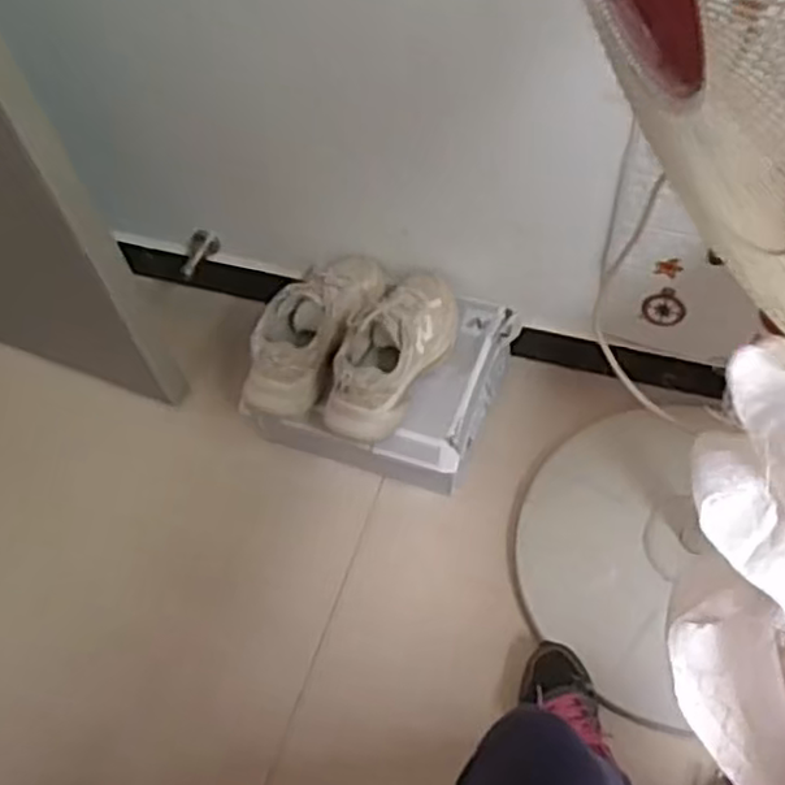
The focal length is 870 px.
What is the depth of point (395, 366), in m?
1.056
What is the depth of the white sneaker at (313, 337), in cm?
114.0
